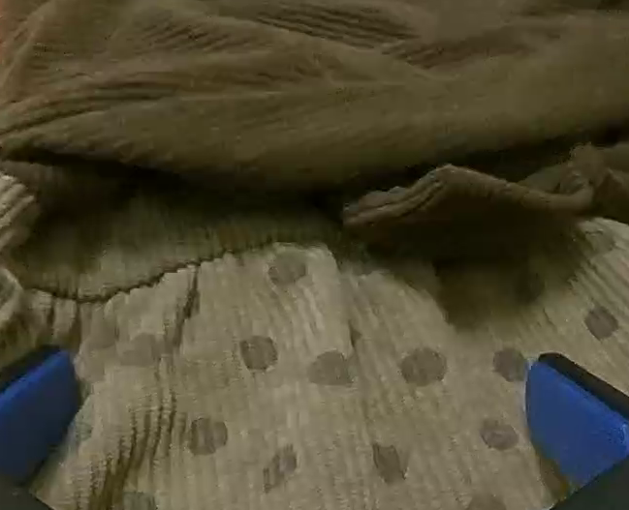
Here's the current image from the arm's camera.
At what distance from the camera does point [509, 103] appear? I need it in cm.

Estimated at 18.2 centimetres.

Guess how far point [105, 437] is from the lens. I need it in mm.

130 millimetres.

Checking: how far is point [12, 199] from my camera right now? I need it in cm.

It's roughly 14.7 centimetres from the lens.

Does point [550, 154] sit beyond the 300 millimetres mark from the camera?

no

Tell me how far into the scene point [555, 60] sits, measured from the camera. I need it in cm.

Looks like 19.4 centimetres.

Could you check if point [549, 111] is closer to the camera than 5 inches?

no

